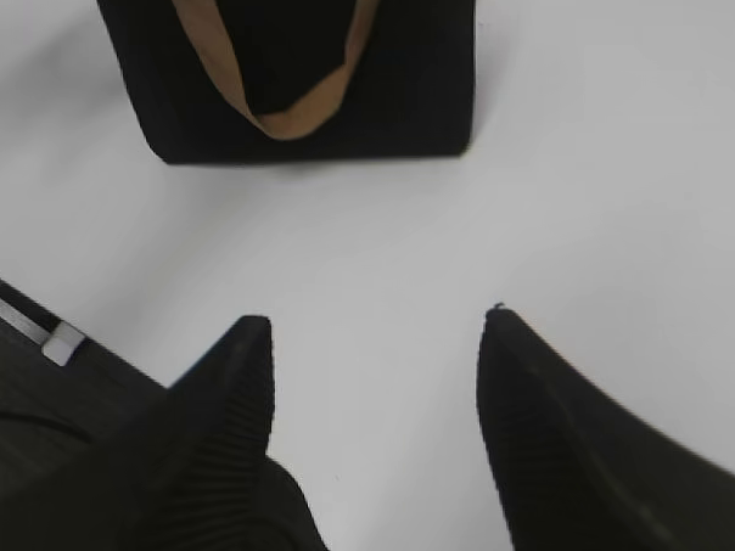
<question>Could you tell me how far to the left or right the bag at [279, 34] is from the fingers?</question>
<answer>Left: 2.2 in</answer>
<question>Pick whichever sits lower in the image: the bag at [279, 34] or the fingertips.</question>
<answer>The fingertips</answer>
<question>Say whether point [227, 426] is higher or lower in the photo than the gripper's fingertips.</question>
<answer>Lower</answer>
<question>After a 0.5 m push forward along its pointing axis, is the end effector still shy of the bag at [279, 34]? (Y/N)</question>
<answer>N</answer>
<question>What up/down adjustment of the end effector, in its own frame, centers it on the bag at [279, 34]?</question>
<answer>Up: 1.3 in</answer>
